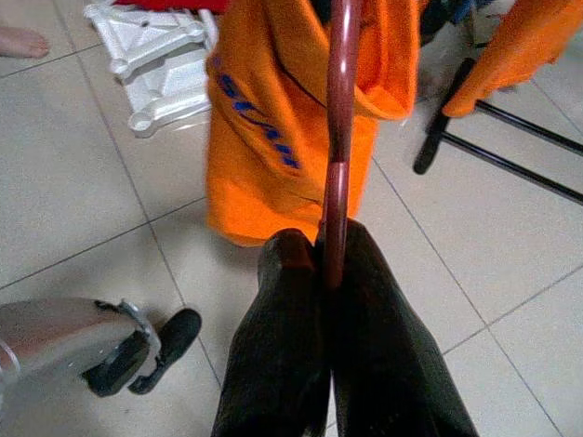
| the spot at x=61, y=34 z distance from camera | 39.9 in. |
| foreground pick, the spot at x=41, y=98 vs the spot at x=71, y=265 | The spot at x=71, y=265. |
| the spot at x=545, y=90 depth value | 37.6 in. |
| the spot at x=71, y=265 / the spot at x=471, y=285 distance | 33.6 in. |
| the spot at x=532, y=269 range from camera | 31.5 in. |
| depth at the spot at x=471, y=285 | 30.9 in. |
